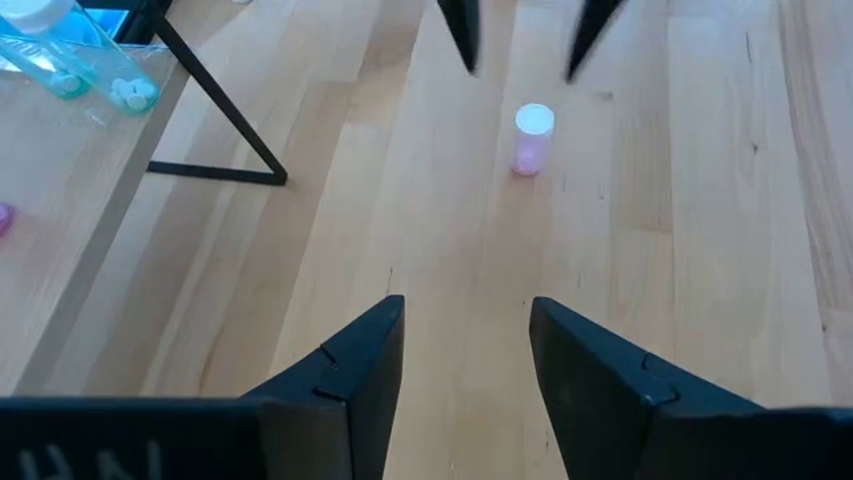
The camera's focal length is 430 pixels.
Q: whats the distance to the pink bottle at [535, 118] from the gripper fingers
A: ~23.4 centimeters.
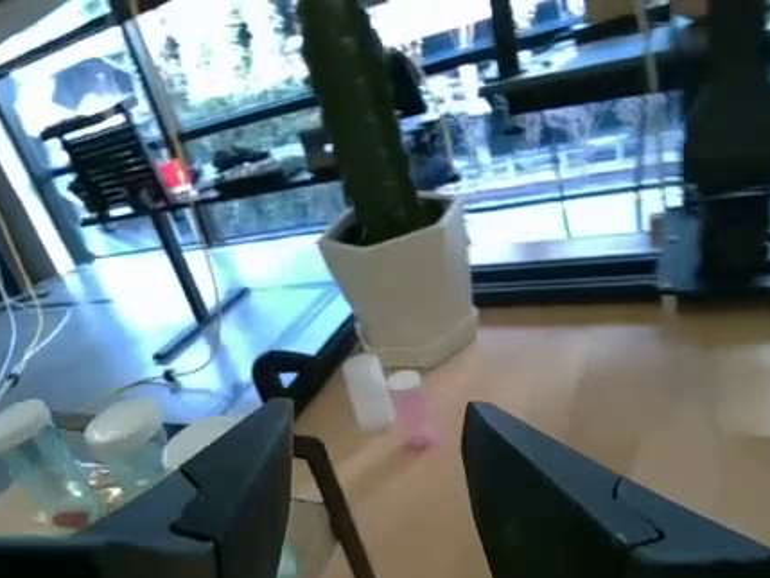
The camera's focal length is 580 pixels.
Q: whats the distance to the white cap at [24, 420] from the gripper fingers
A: ~18.8 centimeters.
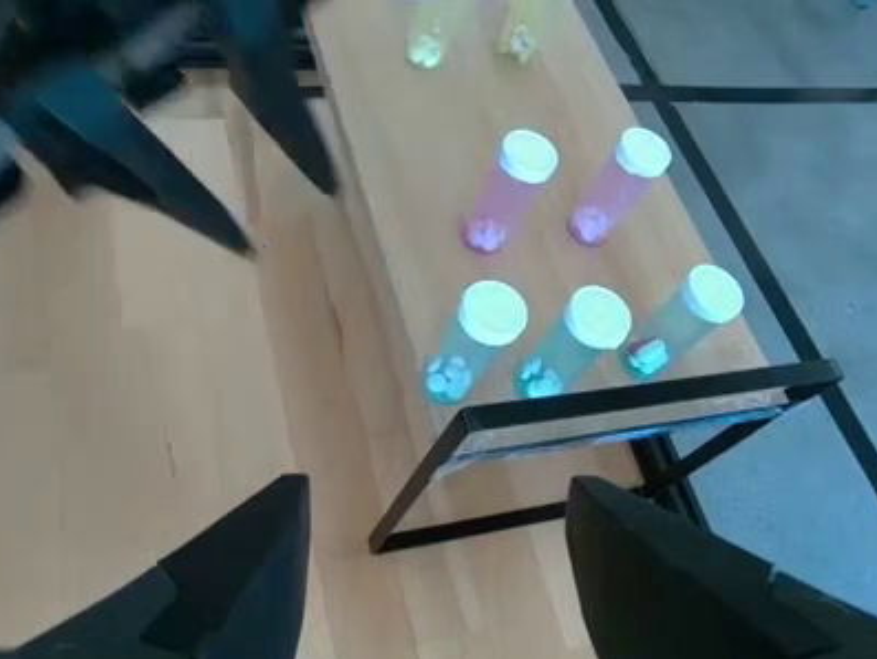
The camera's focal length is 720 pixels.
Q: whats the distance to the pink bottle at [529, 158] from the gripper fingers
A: ~25.7 centimeters.
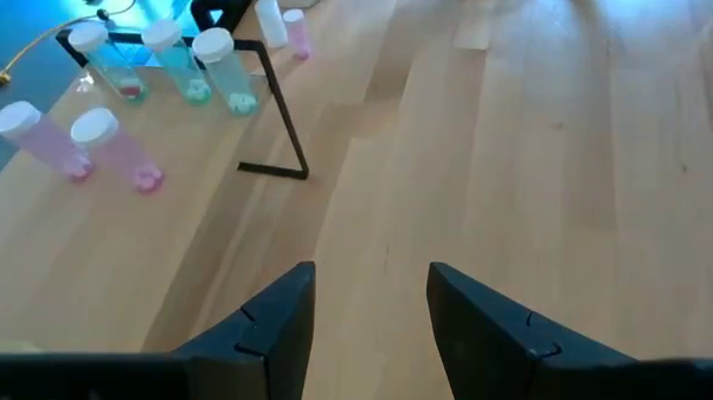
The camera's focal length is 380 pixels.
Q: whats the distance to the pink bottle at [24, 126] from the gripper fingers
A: ~26.6 centimeters.
